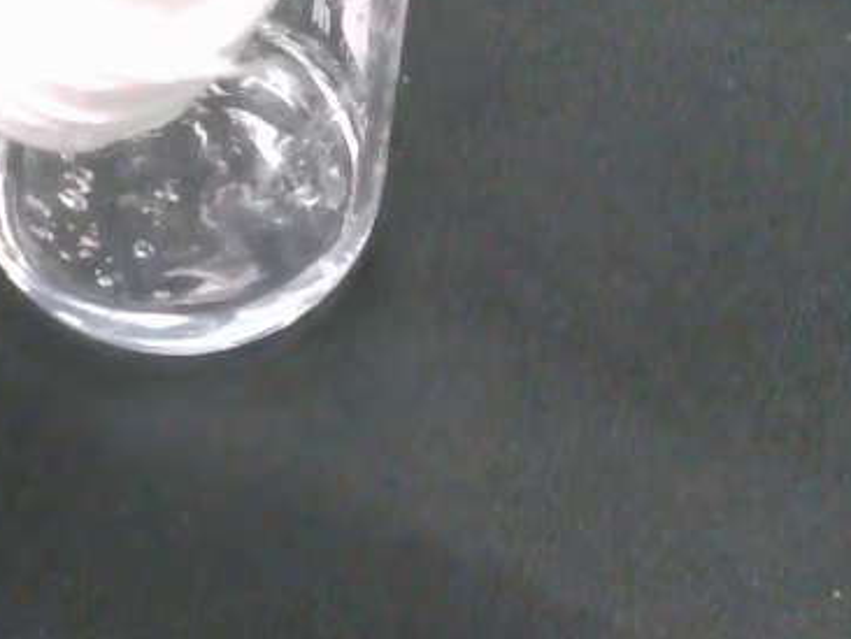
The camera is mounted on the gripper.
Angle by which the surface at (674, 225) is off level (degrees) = 0
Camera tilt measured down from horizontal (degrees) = 59
